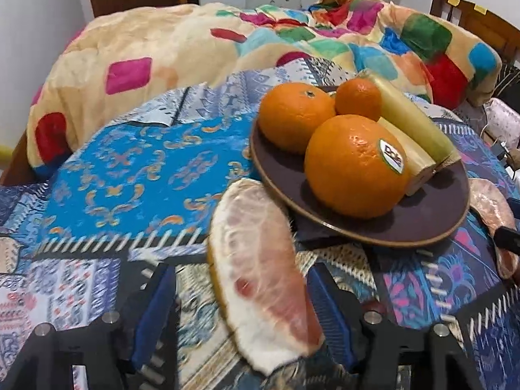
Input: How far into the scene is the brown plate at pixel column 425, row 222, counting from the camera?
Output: The depth is 13.8 centimeters.
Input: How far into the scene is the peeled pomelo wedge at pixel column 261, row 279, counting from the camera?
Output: The depth is 12.2 centimeters.
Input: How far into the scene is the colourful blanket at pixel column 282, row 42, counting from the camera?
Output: The depth is 36.9 centimeters.
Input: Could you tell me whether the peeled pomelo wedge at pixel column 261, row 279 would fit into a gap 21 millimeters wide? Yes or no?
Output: No
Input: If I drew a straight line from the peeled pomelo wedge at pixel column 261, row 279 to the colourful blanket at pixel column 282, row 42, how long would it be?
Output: My estimate is 40.7 centimeters.
